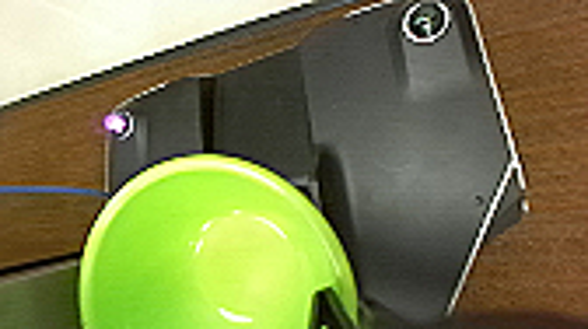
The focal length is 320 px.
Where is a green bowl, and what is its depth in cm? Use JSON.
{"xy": [215, 250], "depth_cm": 17.6}
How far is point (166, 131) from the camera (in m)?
0.560
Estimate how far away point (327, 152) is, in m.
0.426
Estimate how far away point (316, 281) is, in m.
0.156
